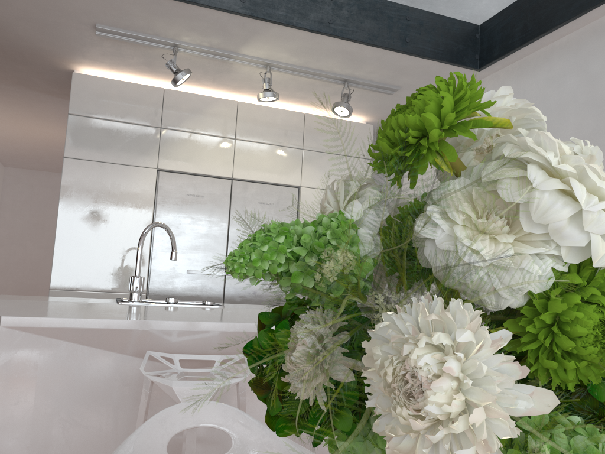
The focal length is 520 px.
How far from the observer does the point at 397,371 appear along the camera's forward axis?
9.7 inches

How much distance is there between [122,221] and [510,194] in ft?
12.2

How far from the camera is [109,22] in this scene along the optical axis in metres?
3.09

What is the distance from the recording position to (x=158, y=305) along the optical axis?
2.41 meters

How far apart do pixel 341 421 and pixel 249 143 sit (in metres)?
3.87

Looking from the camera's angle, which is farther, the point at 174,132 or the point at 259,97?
the point at 174,132

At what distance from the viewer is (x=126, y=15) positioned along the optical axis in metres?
2.99

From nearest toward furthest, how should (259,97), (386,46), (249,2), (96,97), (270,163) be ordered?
1. (249,2)
2. (386,46)
3. (259,97)
4. (96,97)
5. (270,163)

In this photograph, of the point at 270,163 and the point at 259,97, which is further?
the point at 270,163

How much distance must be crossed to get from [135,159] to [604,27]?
3039mm

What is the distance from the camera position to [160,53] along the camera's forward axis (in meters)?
3.48

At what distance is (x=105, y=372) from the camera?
1.91m

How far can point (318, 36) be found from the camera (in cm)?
313

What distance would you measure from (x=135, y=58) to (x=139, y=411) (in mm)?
2622

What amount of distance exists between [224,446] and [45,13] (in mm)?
2585

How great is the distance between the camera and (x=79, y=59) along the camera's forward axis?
3.65 meters

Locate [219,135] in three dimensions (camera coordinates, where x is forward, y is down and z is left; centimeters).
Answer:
(404, -71, 64)

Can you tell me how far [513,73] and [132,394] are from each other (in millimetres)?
2889

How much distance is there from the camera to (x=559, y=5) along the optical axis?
2.84 m

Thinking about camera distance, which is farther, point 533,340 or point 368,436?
point 533,340

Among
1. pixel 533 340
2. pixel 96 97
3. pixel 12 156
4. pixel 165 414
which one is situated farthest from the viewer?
pixel 12 156

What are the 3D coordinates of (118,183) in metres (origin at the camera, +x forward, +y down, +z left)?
(3.75, -0.31, 1.32)

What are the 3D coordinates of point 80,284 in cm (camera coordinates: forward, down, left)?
(361, 39, 153)
